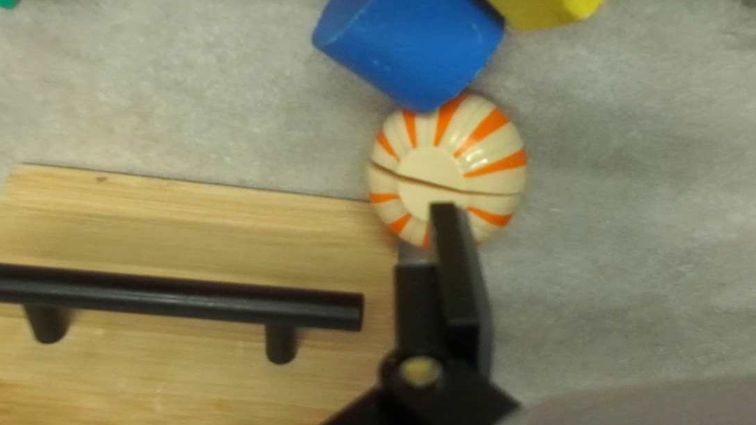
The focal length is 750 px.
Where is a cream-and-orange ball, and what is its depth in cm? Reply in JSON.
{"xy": [466, 151], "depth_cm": 23.7}
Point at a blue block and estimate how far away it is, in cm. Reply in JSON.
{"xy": [408, 22], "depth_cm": 20.7}
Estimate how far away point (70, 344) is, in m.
0.242
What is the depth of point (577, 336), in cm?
38.7
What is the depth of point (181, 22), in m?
0.245
